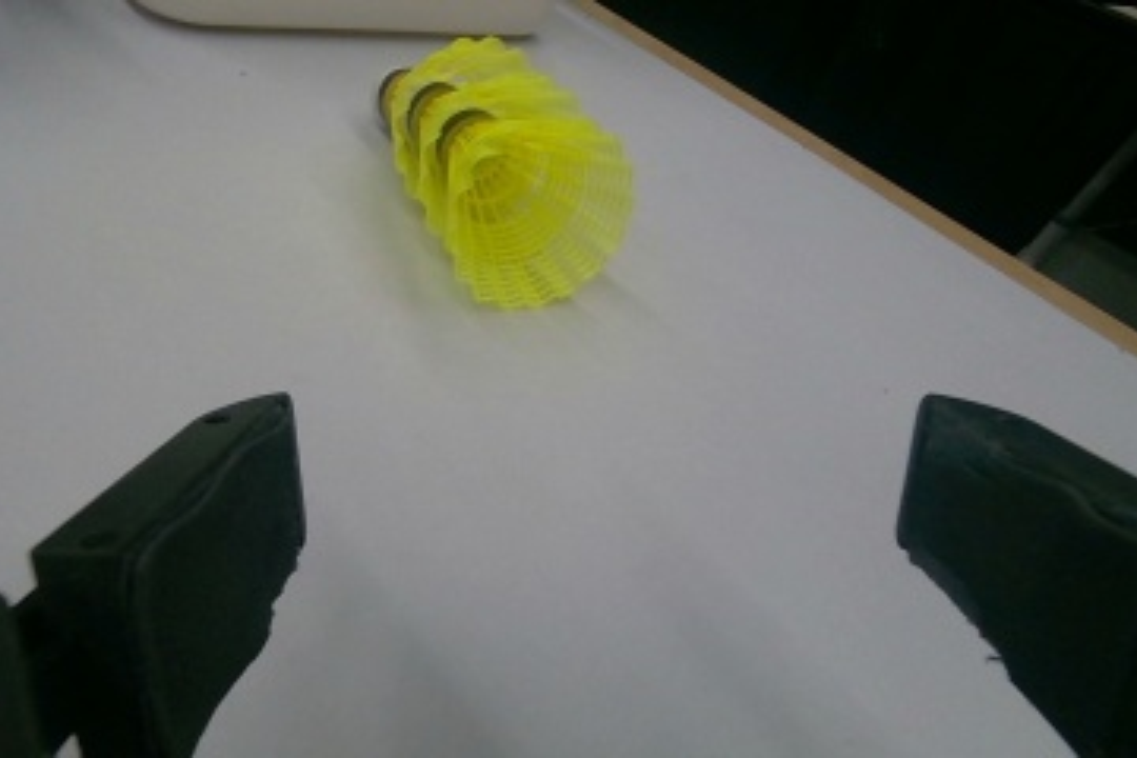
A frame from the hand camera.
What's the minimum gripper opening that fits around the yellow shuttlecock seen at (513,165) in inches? 2.5 inches
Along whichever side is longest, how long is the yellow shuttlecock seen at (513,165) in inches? 3.9 inches
